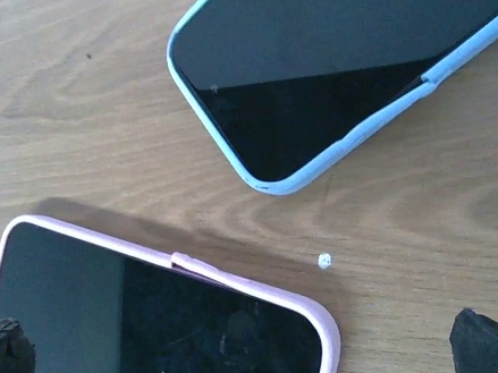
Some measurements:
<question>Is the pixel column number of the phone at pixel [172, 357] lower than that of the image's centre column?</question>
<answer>yes</answer>
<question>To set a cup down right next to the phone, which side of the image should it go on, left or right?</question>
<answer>left</answer>
